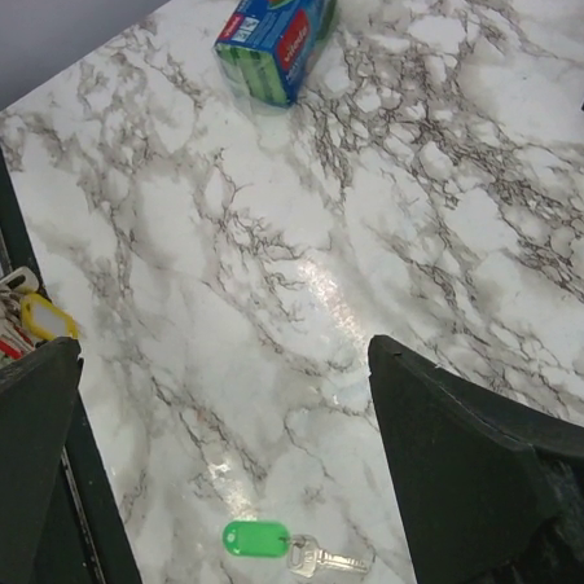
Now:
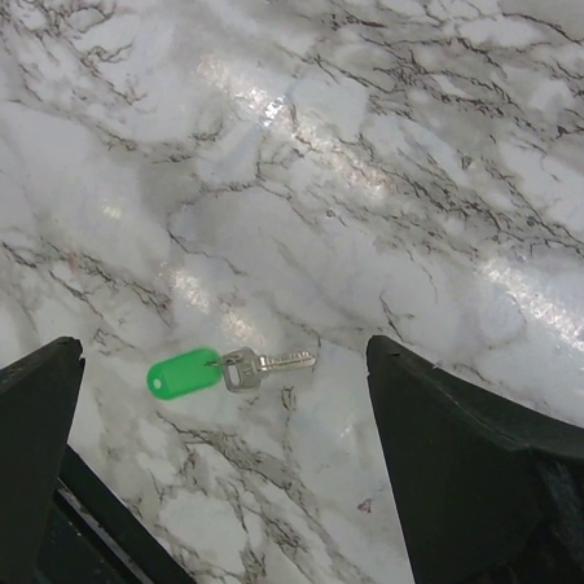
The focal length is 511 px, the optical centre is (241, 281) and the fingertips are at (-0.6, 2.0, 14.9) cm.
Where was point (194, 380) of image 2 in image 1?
[262, 547]
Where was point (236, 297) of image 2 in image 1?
[319, 494]
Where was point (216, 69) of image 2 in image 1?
[361, 324]
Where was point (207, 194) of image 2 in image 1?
[324, 408]
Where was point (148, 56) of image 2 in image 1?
[314, 295]
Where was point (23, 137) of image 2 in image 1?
[201, 310]
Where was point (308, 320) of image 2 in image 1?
[371, 536]
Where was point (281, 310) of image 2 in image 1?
[352, 519]
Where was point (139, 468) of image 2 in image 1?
out of view
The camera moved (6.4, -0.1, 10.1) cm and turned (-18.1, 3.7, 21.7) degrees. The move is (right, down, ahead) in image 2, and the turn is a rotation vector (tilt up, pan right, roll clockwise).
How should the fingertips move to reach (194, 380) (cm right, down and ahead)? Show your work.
Same point in image 1: (262, 547)
Lens distortion: small
Corrected for the turn = (262, 547) rotated by (18.1, -3.7, -21.7) degrees = (288, 351)
Shift in x = 288 - 194 = 94 px
Pixels from centre = 288 - 241 = 47 px
Depth = (focal length · move right - pixels from centre · move ahead) / shift = (511 · 6.4 - 47 · 10.1) / 94 = (3270.4 - 474.7) / 94 = 2795.7 / 94 = 29.7 cm
Right of the camera = (x - centre x) · depth / focal length = (194 - 241) · 29.7 / 511 = -2.7 cm
Down from the camera = (y - centre y) · depth / focal length = (380 - 281) · 29.7 / 511 = 5.8 cm
From the fingertips = (right, down, depth) - fingertips = (-2.7, 5.8, 29.7) - (-0.6, 2.0, 14.9) = (-2.1, 3.8, 14.8) cm
Is that point where the fingertips would close? no
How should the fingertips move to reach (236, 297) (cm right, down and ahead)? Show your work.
Same point in image 1: (319, 494)
Lens distortion: small
Corrected for the turn = (319, 494) rotated by (18.1, -3.7, -21.7) degrees = (321, 290)
Shift in x = 321 - 236 = 85 px
Pixels from centre = 321 - 241 = 80 px
Depth = (focal length · move right - pixels from centre · move ahead) / shift = (511 · 6.4 - 80 · 10.1) / 85 = (3270.4 - 808) / 85 = 2462.4 / 85 = 29.0 cm
Right of the camera = (x - centre x) · depth / focal length = (236 - 241) · 29.0 / 511 = -0.3 cm
Down from the camera = (y - centre y) · depth / focal length = (297 - 281) · 29.0 / 511 = 0.9 cm
From the fingertips = (right, down, depth) - fingertips = (-0.3, 0.9, 29.0) - (-0.6, 2.0, 14.9) = (0.3, -1.1, 14.1) cm
Is that point where the fingertips would close? no
